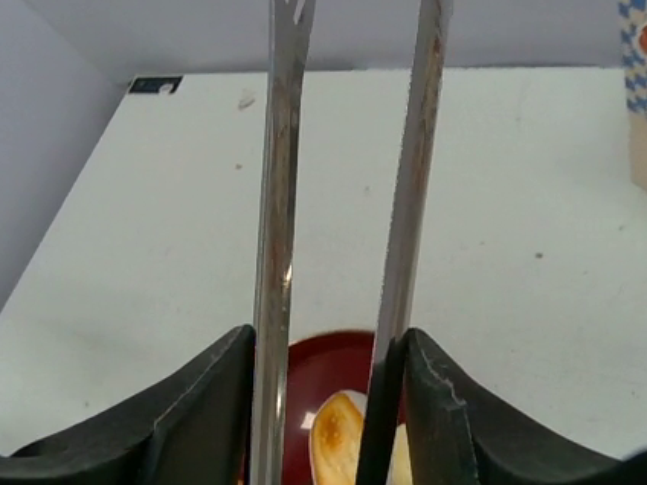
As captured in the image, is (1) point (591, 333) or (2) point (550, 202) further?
(2) point (550, 202)

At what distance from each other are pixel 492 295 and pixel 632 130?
181 mm

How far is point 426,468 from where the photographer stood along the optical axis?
99mm

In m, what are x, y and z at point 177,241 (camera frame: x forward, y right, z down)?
(0.768, -0.184, 0.000)

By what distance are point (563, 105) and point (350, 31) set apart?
271mm

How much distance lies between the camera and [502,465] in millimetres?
63

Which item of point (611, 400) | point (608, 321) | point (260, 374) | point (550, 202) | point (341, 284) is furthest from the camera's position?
point (341, 284)

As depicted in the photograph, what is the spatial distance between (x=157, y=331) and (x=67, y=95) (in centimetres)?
48.1

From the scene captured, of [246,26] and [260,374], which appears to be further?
[246,26]

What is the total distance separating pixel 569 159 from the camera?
22.44 inches

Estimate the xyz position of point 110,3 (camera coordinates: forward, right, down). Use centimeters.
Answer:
(85.1, -29.2, -32.8)

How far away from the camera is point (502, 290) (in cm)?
53.6

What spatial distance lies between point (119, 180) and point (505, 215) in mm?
573

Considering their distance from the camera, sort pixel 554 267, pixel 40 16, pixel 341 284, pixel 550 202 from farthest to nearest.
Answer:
1. pixel 40 16
2. pixel 341 284
3. pixel 550 202
4. pixel 554 267

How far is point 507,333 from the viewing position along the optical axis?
515mm

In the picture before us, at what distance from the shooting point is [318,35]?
75.5 cm

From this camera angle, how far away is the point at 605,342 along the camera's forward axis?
47.3cm

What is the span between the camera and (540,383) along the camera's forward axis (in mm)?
481

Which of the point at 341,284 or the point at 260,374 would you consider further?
the point at 341,284

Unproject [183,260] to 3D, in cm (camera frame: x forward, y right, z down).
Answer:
(74.6, -17.1, 2.2)

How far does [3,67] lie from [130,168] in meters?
0.23

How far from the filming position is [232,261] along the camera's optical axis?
70.7cm

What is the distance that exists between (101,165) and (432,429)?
0.92 meters
